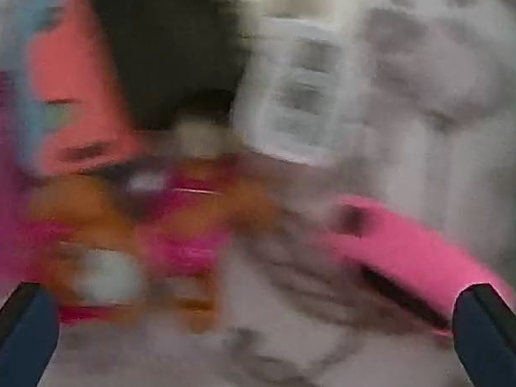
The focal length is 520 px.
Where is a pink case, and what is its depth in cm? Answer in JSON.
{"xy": [412, 255], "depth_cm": 12.3}
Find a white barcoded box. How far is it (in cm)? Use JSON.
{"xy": [306, 39], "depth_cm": 14.6}
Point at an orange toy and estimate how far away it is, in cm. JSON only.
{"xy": [128, 242], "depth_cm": 13.8}
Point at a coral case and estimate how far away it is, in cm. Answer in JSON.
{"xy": [73, 90], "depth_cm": 16.2}
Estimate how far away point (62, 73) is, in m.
0.16
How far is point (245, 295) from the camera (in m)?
0.17
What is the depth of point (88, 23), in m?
0.17
